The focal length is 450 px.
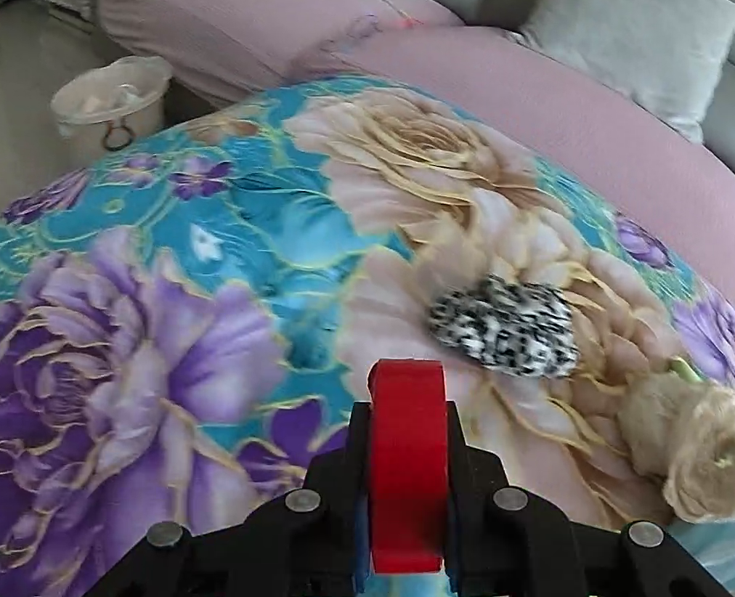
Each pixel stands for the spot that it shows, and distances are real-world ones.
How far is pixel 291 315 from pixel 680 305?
0.31 metres

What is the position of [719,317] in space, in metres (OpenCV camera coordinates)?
(0.319, 0.017, 0.314)

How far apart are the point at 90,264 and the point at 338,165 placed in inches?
7.14

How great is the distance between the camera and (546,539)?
0.194 ft

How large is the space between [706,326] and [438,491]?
355 mm

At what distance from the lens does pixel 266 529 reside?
0.07 metres

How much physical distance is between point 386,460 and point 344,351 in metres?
0.15

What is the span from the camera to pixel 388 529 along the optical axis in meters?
0.08

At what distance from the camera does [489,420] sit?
0.719 feet

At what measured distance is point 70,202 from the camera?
0.24m

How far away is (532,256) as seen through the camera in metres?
0.30

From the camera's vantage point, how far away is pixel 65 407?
17.1 cm

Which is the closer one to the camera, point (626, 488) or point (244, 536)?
point (244, 536)

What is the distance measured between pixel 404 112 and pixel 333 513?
384 millimetres

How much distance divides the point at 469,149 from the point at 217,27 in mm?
546

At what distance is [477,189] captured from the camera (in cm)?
33.5

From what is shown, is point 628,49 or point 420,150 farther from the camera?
point 628,49

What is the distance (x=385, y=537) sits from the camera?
0.259 ft

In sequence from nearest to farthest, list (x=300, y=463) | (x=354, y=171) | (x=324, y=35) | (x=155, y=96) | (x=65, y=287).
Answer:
(x=300, y=463), (x=65, y=287), (x=354, y=171), (x=324, y=35), (x=155, y=96)

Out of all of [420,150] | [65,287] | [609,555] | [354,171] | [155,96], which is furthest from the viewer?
[155,96]

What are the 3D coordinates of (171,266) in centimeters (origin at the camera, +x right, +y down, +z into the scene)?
(-11.1, -1.8, 23.4)

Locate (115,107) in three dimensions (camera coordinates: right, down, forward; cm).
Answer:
(-47.4, -35.2, 68.1)

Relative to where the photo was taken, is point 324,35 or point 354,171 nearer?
point 354,171
